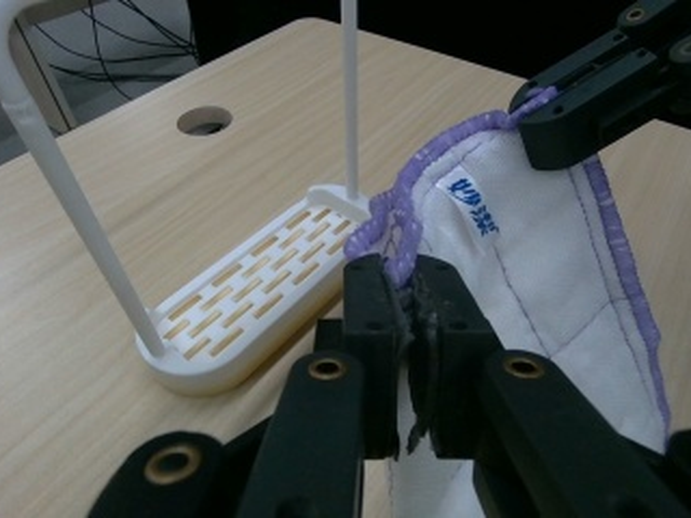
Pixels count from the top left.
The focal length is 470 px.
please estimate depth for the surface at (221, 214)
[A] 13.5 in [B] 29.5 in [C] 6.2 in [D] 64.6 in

[A]

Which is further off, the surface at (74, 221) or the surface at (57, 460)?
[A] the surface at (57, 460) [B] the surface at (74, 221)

[A]

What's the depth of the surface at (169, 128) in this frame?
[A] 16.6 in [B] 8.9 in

[A]

